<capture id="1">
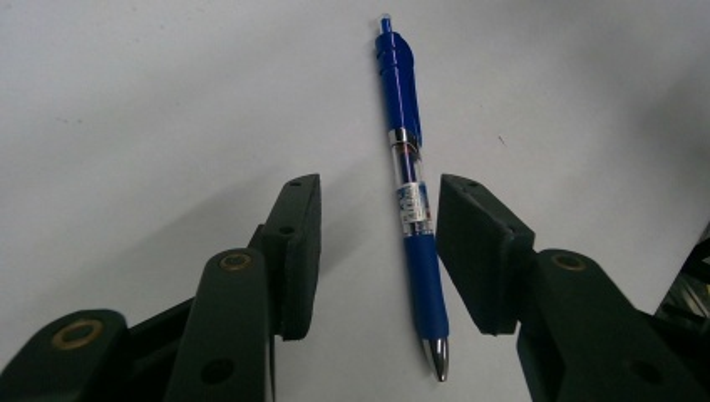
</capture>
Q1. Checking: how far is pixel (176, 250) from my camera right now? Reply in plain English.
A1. 0.122 meters.

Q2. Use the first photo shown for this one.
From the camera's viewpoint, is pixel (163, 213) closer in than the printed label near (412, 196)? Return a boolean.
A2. True

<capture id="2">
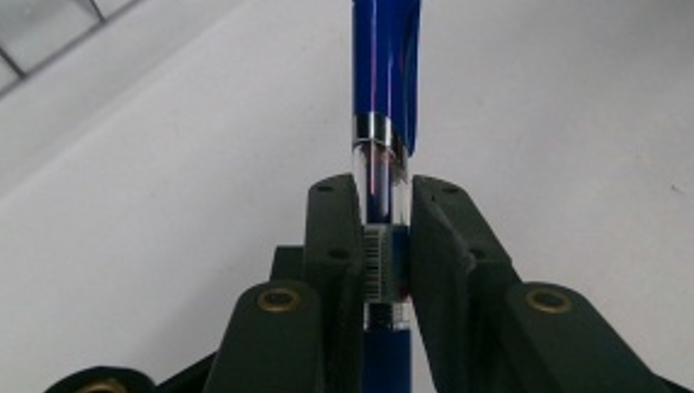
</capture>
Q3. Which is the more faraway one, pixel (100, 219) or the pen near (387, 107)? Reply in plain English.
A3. Pixel (100, 219) lies farther out.

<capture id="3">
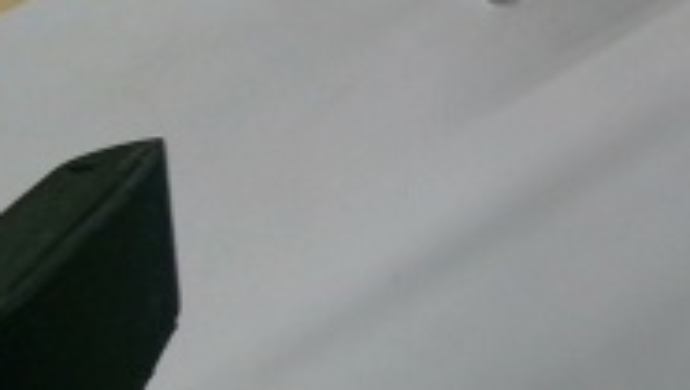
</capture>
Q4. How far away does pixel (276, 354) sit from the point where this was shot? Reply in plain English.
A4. Maybe 0.225 meters.

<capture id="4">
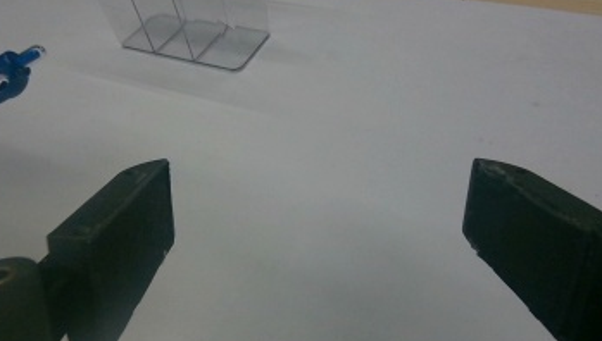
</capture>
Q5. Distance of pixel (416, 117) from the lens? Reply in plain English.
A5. Looks like 0.249 meters.

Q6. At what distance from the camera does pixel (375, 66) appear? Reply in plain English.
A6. 0.285 meters or so.

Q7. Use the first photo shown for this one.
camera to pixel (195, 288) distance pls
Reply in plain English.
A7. About 0.122 meters from the camera.

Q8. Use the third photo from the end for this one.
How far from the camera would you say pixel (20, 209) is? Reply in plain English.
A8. Estimated at 0.201 meters.

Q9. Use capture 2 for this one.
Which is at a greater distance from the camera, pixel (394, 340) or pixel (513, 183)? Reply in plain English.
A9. Probably pixel (513, 183).

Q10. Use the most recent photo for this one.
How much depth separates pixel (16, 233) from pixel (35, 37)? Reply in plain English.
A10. It's 0.135 meters deeper.

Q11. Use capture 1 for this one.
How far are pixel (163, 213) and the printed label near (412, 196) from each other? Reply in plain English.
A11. Best guess: 0.092 meters.

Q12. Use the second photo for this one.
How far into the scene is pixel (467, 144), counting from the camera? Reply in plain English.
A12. I'd say 0.213 meters.

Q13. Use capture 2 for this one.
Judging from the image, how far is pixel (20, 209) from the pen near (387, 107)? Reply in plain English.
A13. 0.168 meters

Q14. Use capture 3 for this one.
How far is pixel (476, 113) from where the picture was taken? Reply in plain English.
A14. It's about 0.259 meters away.

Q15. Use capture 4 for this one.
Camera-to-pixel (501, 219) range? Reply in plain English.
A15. Close to 0.086 meters.

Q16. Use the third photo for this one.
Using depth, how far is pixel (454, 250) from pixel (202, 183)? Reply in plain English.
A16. They're about 0.092 meters apart.

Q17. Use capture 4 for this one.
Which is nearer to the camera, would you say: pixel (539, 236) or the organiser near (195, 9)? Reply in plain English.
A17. That would be pixel (539, 236).

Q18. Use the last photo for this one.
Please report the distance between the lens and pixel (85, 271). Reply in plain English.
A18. It's 0.061 meters away.

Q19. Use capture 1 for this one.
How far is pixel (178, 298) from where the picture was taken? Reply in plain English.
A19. Its depth is about 0.120 meters.

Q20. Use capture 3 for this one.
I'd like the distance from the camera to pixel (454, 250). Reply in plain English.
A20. Estimated at 0.229 meters.

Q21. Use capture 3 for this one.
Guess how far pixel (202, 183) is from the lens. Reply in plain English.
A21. Approximately 0.274 meters.

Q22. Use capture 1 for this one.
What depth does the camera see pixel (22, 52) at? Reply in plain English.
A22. 0.118 meters from the camera.

